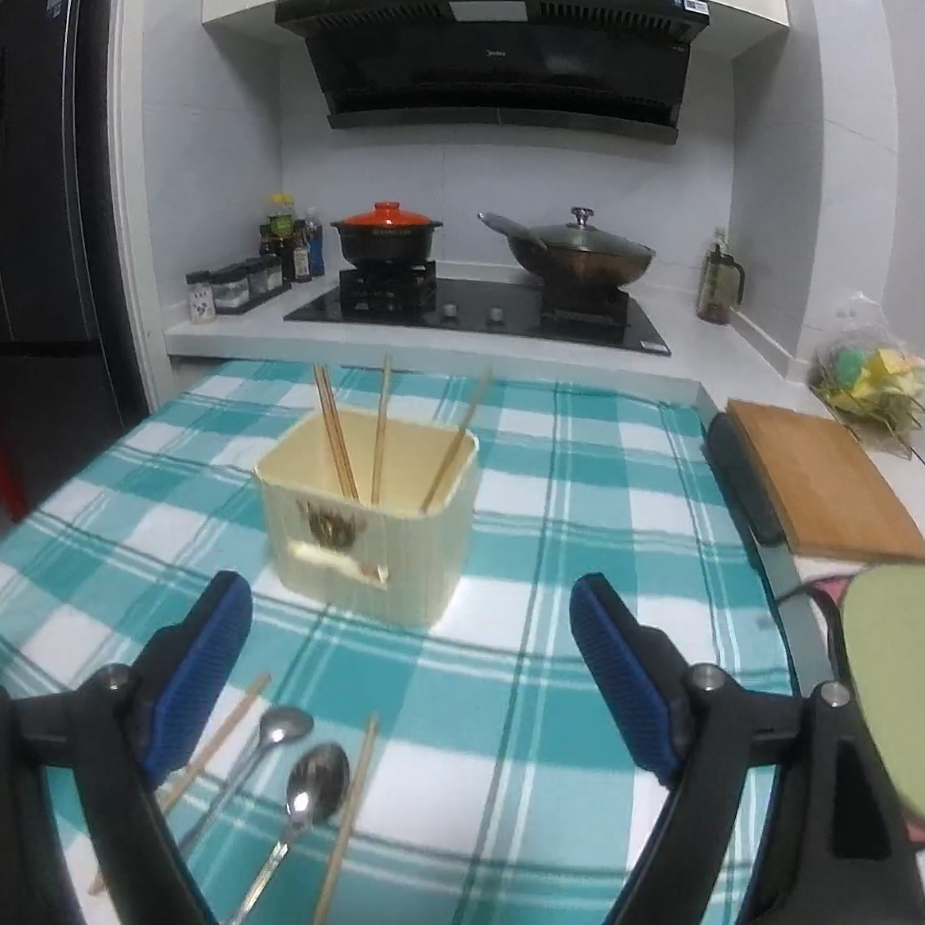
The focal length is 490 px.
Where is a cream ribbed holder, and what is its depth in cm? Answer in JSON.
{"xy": [369, 520], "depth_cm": 33.5}
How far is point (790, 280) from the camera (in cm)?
69.3
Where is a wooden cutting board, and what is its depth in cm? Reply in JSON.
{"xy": [821, 480], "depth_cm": 40.1}
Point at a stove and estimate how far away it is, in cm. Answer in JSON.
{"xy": [472, 305], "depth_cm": 100.7}
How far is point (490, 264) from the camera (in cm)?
125.1
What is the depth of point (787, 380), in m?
0.70
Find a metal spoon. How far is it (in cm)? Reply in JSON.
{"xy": [312, 781], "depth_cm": 24.9}
